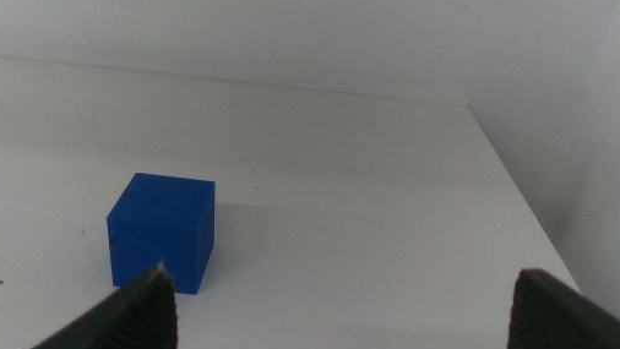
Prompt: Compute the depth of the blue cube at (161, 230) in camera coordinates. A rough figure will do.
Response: 32 cm.

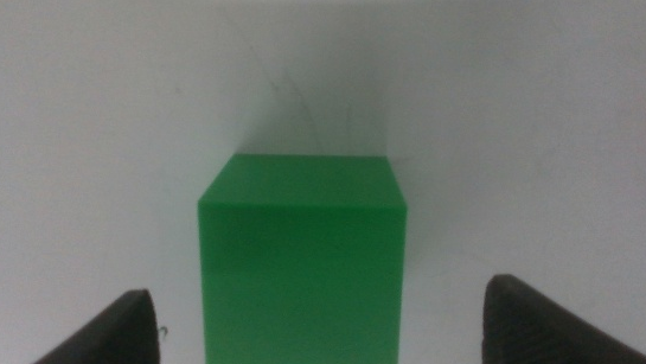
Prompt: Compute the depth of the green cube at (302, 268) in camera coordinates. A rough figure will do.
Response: 12 cm.

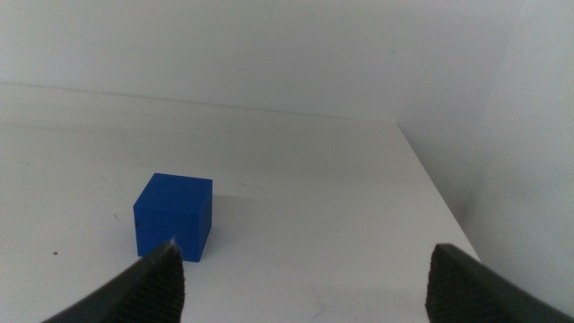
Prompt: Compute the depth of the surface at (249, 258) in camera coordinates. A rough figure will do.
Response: 35 cm.

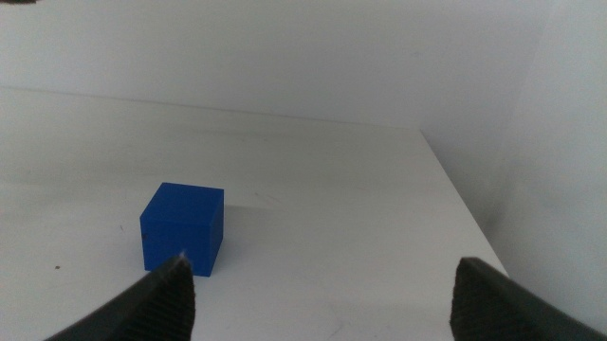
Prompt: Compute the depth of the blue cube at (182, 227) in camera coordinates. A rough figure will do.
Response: 31 cm.

